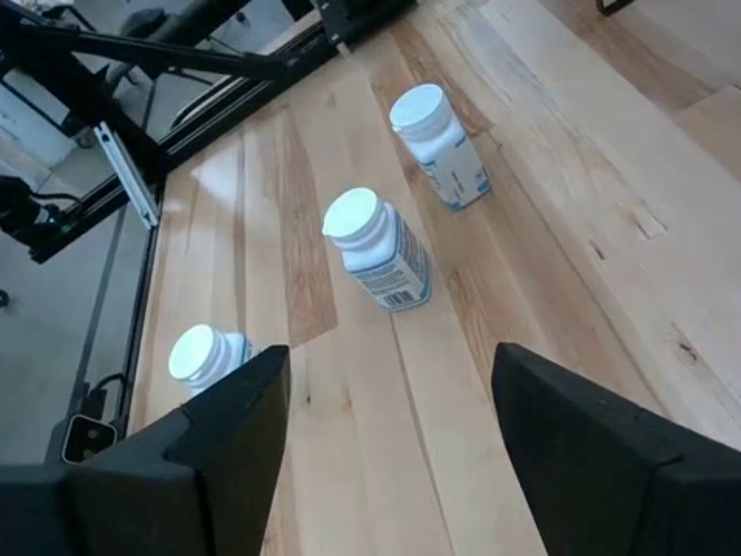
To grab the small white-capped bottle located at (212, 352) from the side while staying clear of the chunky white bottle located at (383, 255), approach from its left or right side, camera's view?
left

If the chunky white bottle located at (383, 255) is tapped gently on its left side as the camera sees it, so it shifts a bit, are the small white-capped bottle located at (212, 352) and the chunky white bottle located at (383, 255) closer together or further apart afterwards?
further apart

